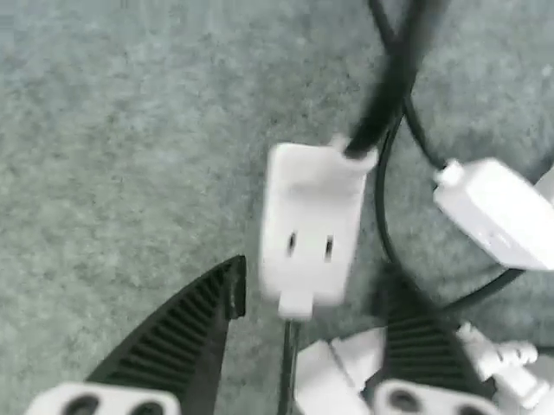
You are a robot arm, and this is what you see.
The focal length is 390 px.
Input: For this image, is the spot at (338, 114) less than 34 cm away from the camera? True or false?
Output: True
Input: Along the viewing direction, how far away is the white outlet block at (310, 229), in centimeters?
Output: ~12.3 cm
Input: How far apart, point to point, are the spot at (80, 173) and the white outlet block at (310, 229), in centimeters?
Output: ~10.7 cm
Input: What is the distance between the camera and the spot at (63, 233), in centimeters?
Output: ~16.7 cm
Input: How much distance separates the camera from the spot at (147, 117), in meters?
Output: ~0.169 m
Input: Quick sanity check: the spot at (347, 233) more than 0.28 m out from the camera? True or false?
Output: False
